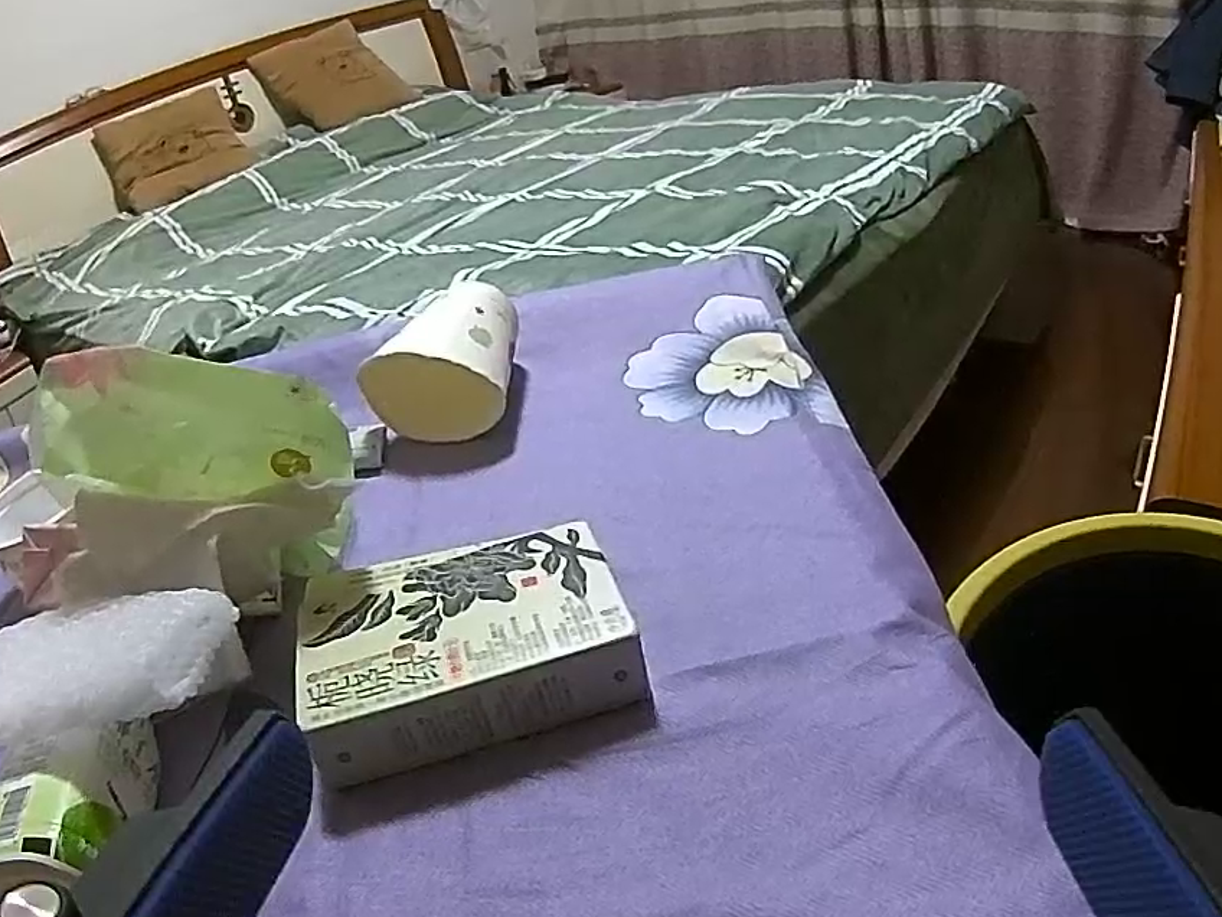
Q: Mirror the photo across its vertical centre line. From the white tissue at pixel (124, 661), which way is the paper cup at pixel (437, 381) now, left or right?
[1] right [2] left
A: [2] left
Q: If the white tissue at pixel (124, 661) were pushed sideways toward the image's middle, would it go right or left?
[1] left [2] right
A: [2] right
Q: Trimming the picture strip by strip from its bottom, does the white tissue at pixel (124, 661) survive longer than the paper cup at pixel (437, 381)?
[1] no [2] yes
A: [1] no
